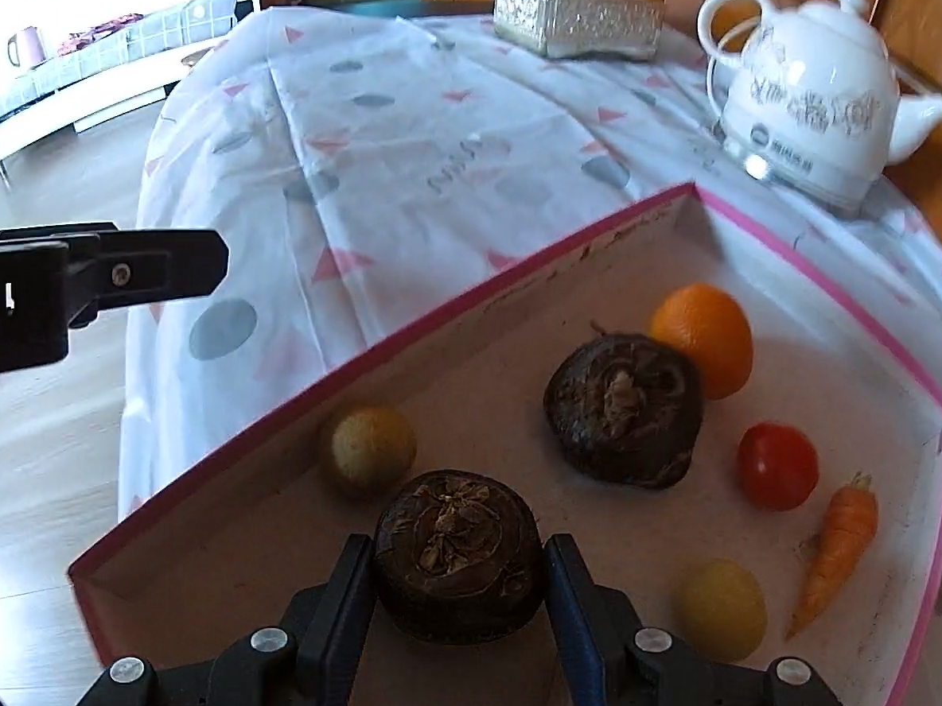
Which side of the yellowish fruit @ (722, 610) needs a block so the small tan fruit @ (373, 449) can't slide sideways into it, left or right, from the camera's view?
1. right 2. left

2. left

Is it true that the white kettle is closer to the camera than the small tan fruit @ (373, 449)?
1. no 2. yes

1. no

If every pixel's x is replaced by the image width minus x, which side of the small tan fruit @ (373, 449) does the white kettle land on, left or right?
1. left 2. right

1. left

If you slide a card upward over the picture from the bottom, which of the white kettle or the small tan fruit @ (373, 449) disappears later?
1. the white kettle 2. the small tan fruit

1. the white kettle

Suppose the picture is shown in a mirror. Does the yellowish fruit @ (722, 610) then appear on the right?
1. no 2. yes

1. no

